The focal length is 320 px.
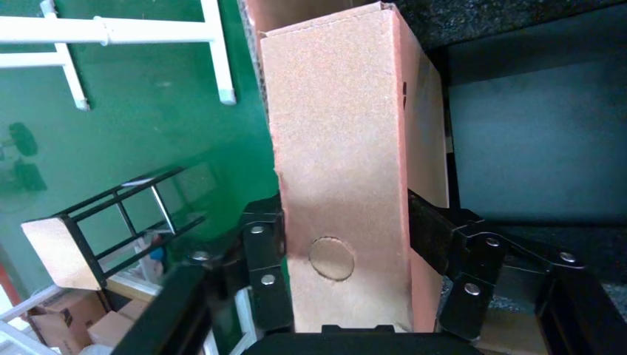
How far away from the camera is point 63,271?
3.944 feet

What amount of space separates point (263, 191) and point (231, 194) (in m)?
0.170

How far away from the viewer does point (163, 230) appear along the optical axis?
1.555 m

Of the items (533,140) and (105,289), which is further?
(105,289)

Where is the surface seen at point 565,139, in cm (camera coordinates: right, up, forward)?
(26.4, 4.4, 33.6)

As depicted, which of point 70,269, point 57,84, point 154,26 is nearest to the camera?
point 154,26

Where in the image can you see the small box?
(340, 148)

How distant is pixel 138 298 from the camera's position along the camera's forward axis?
1.239 m

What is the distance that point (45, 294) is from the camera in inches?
52.52

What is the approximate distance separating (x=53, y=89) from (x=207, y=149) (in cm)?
105.6

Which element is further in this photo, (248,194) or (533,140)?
(248,194)

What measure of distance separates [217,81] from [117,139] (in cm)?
78.4

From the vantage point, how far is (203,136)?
1.294 m

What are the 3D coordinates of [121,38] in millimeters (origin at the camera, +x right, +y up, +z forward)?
(-462, 344, 764)

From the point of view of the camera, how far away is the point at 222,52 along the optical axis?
1.060 meters

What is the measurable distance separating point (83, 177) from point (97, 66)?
73.6 centimetres

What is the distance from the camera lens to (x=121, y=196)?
125.7cm

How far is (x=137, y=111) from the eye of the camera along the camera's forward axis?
4.666ft
